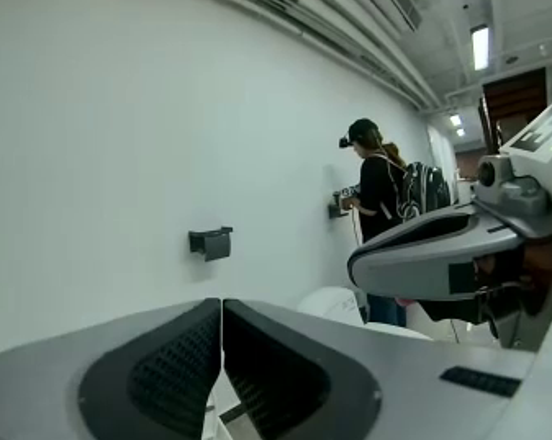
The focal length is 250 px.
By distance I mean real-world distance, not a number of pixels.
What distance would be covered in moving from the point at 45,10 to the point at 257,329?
4.487ft

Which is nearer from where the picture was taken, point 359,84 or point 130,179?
point 130,179

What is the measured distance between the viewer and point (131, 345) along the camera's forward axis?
0.067 meters

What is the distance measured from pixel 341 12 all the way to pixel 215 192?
178.2 centimetres

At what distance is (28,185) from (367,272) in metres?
1.014

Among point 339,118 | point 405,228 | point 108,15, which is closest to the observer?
point 405,228

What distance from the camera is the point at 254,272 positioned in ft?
4.464

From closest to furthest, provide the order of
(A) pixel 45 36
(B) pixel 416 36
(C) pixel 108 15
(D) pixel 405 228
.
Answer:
(D) pixel 405 228 < (A) pixel 45 36 < (C) pixel 108 15 < (B) pixel 416 36

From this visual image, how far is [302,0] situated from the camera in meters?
1.333

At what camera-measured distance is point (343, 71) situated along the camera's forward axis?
2.269 m

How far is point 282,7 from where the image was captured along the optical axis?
147.1 cm

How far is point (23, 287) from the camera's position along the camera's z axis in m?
0.589

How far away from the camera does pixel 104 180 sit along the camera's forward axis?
0.795 meters

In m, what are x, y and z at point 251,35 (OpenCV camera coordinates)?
(-0.112, -1.224, 1.373)

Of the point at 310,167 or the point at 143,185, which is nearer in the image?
the point at 143,185

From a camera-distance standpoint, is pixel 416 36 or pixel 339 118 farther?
pixel 416 36

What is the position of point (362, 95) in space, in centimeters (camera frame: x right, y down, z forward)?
(100.8, -133.0, 254.3)

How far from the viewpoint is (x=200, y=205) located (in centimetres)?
111.3

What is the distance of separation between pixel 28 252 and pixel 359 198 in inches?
65.29

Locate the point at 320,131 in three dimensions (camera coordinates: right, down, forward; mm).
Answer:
(358, -670, 1859)

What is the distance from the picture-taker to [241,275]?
4.249ft

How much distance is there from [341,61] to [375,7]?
69.7cm

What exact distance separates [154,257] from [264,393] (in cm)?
100.4
